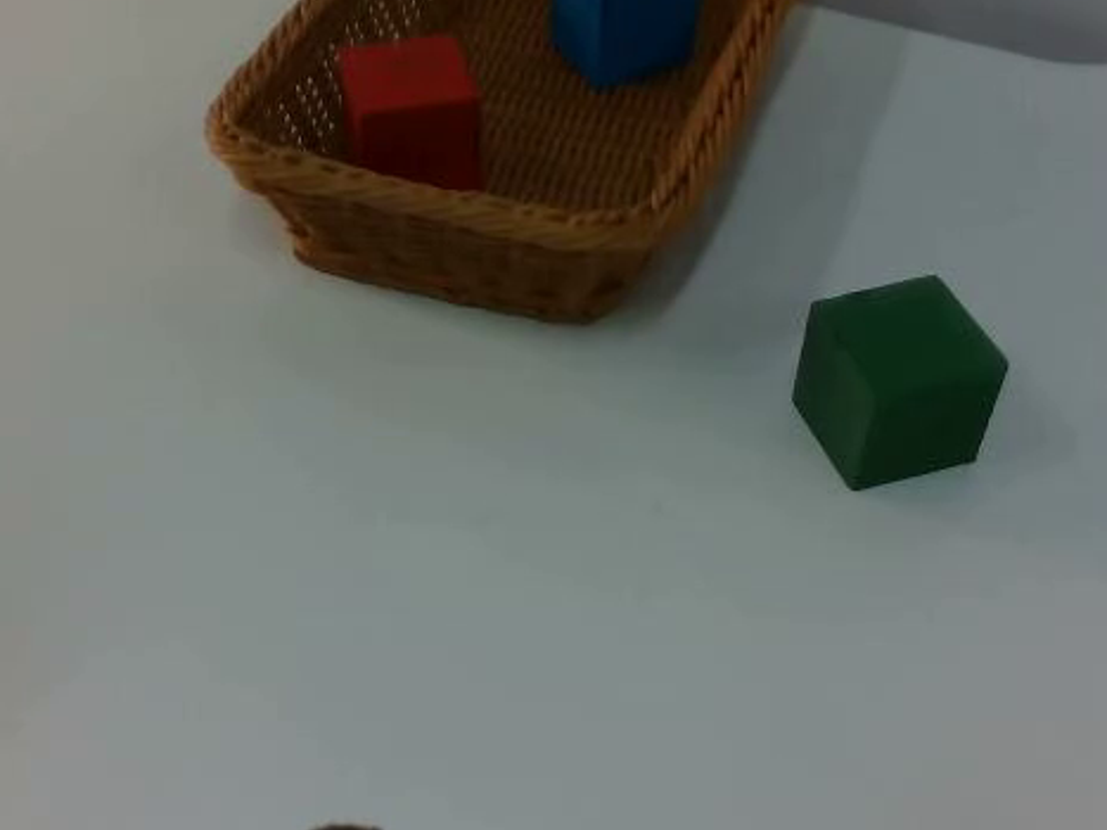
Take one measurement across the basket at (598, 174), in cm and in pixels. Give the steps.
Actual size ~ 20.3 cm
Opposite edges: (207, 123), (738, 123)
Size in the image = 738 - 207 = 531 px
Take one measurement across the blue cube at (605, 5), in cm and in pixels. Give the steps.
Actual size ~ 6.5 cm
Opposite edges: (553, 5), (698, 5)
Size in the image = 698 - 553 = 145 px
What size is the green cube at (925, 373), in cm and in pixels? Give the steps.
Actual size ~ 7.3 cm
Opposite edges: (798, 405), (1000, 355)
Size in the image = sqrt((1000 - 798)**2 + (405 - 355)**2) = 208 px
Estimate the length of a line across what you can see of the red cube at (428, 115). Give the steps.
Actual size ~ 5.2 cm
Opposite edges: (348, 125), (477, 109)
Size in the image = sqrt((477 - 348)**2 + (125 - 109)**2) = 130 px
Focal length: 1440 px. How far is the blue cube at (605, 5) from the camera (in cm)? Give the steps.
Distance from the camera = focal length * actual size / size in the image = 1440 * 6.5 / 145 = 64.6 cm
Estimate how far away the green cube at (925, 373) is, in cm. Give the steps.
Distance from the camera = focal length * actual size / size in the image = 1440 * 7.3 / 208 = 50.5 cm
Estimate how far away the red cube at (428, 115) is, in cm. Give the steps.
Distance from the camera = focal length * actual size / size in the image = 1440 * 5.2 / 130 = 57.6 cm
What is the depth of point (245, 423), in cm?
54.6
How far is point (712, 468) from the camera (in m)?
0.524
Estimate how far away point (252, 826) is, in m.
0.435
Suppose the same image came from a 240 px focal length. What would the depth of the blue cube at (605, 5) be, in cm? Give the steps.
Distance from the camera = focal length * actual size / size in the image = 240 * 6.5 / 145 = 10.8 cm
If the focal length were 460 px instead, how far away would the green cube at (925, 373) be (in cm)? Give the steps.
Distance from the camera = focal length * actual size / size in the image = 460 * 7.3 / 208 = 16.1 cm
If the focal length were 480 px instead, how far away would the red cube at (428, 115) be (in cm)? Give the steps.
Distance from the camera = focal length * actual size / size in the image = 480 * 5.2 / 130 = 19.2 cm
